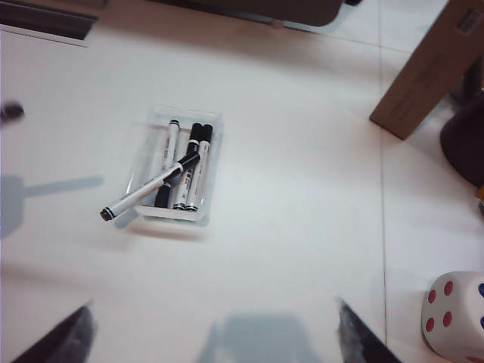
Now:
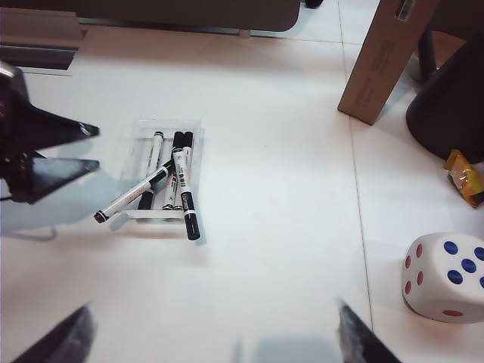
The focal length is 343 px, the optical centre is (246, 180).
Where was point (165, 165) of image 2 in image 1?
[180, 162]
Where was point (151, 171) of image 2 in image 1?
[166, 164]
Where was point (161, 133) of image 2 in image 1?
[177, 122]
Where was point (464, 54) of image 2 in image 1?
out of view
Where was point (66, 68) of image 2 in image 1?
[82, 38]
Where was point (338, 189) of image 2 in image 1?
[362, 206]
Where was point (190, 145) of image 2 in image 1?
[209, 140]
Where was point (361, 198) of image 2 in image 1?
[386, 219]
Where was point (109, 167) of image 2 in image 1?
[120, 154]
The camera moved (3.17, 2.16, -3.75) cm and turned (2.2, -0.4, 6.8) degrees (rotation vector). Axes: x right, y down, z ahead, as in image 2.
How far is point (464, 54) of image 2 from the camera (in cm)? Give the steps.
Match in image 1: out of view, so can't triangulate
Depth ~ 47.3 cm
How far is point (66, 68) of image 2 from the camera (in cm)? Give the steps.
Match in image 1: (82, 38)
Lens distortion: small
Without the rotation = (82, 38) rotated by (-2.2, 0.4, -6.8) degrees = (73, 73)
Disparity in x = 73 - 66 = 7 px, too small to triangulate
Depth ~ 64.5 cm
